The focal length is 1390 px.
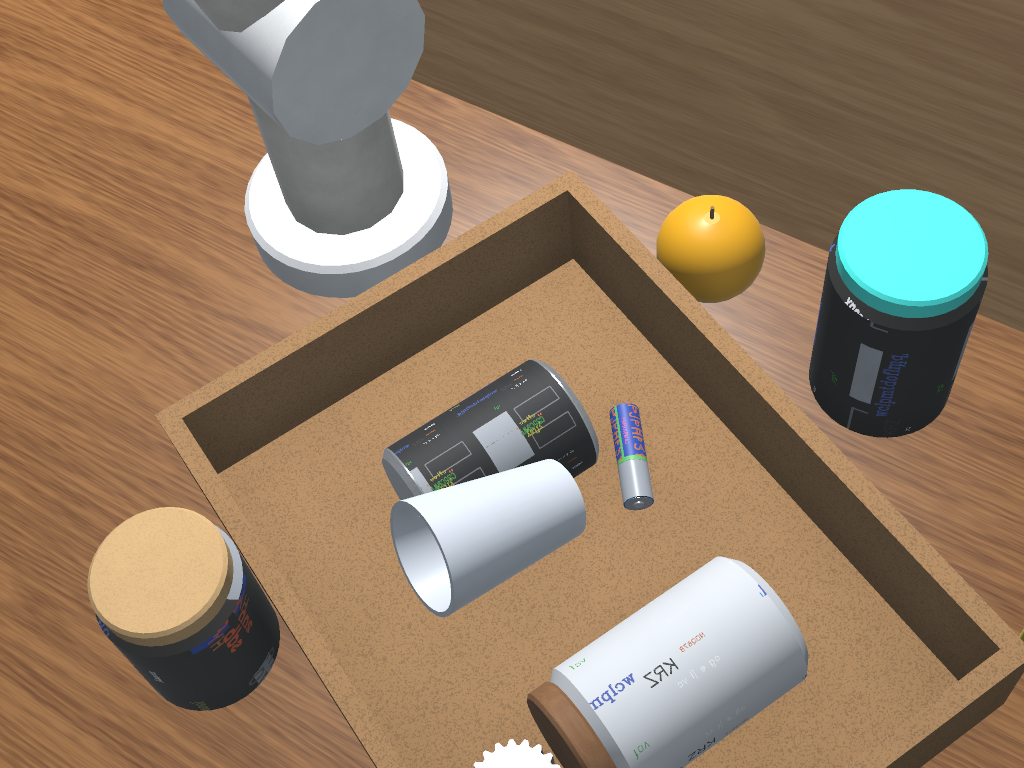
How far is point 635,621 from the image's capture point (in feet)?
2.381

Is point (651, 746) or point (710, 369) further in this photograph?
point (710, 369)

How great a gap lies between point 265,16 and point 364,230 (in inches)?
7.97

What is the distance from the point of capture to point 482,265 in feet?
2.887

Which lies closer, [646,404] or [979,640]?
[979,640]

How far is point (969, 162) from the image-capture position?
1.095 m

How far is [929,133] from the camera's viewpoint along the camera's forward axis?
109.5 cm

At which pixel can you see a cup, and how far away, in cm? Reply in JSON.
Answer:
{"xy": [484, 531], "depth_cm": 72.2}

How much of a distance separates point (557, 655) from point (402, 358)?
0.742 feet

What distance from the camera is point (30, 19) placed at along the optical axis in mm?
1115

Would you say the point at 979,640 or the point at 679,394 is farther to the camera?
the point at 679,394

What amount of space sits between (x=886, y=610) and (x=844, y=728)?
0.074 meters

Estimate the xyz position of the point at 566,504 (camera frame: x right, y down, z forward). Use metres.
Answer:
(0.029, 0.065, 0.751)

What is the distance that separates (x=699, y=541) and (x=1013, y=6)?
1.465ft

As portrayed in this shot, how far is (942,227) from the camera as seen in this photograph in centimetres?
75.2

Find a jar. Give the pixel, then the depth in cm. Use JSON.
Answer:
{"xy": [897, 311], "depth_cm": 73.6}

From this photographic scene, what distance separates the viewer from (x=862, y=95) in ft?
3.620

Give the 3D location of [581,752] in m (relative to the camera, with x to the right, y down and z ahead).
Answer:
(0.034, 0.182, 0.685)

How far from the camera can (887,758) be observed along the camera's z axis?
672mm
